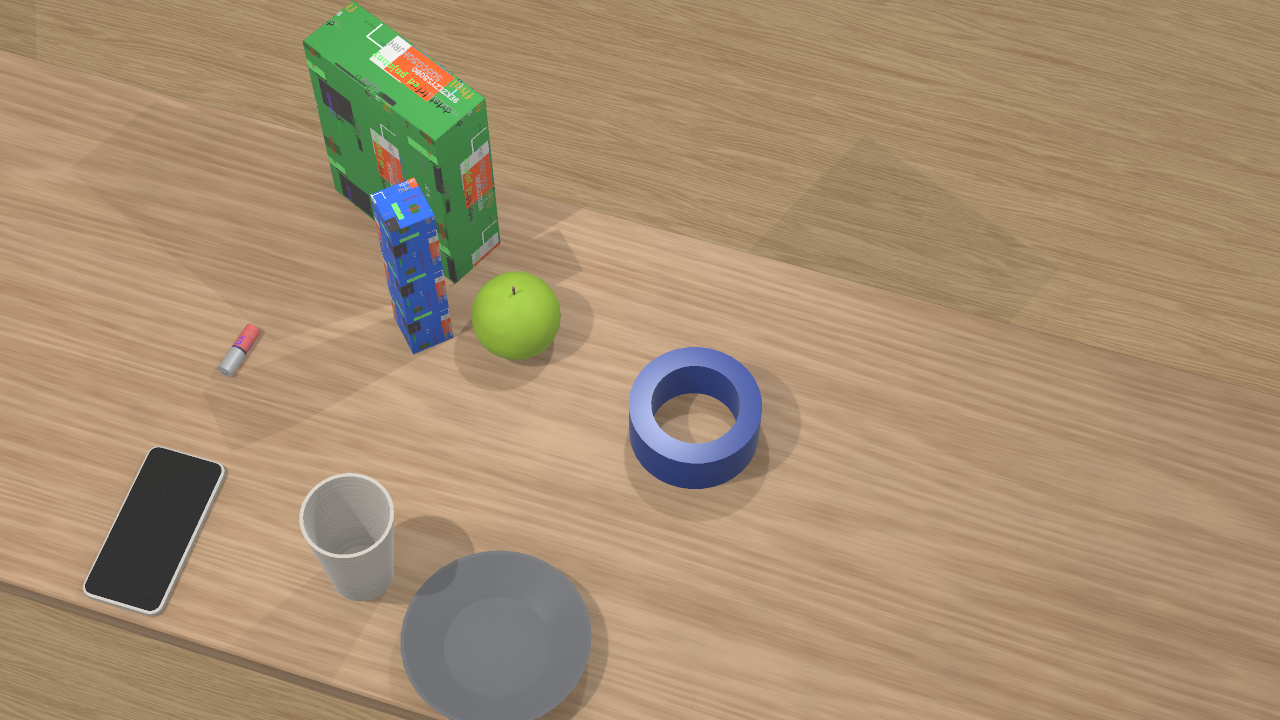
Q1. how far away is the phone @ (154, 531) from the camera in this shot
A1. 1.71 meters

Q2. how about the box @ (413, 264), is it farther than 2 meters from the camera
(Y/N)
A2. N

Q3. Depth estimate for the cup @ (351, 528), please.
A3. 1.68 meters

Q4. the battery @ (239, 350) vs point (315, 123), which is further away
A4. point (315, 123)

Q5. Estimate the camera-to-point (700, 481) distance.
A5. 1.73 meters

